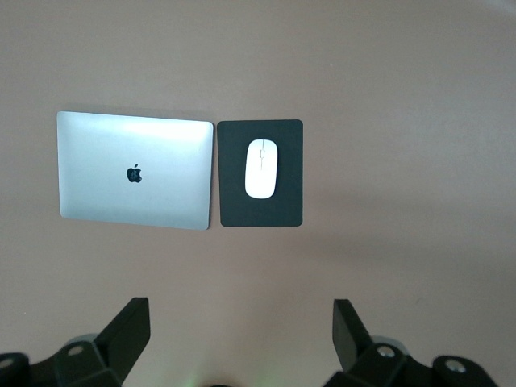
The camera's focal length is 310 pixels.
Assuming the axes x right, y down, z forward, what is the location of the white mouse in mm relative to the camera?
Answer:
(4, -86, 590)
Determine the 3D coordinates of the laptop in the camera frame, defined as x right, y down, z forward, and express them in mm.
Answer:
(-251, -53, 607)
